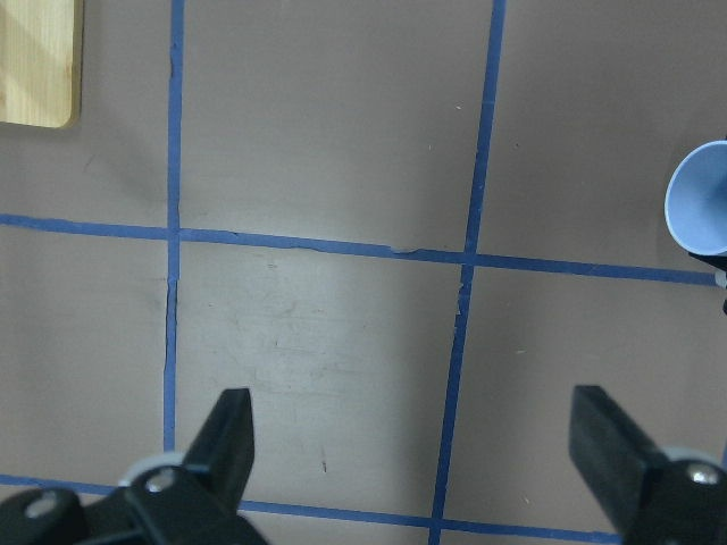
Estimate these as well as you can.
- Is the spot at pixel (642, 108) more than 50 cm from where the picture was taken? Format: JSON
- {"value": false}
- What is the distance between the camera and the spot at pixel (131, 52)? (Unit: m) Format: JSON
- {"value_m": 0.403}
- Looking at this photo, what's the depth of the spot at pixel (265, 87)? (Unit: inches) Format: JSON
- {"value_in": 15.9}
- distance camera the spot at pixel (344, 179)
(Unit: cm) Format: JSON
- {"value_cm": 41.5}
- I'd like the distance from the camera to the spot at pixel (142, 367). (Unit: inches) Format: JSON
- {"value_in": 17.7}
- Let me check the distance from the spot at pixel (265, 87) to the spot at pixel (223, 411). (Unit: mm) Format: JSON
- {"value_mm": 329}
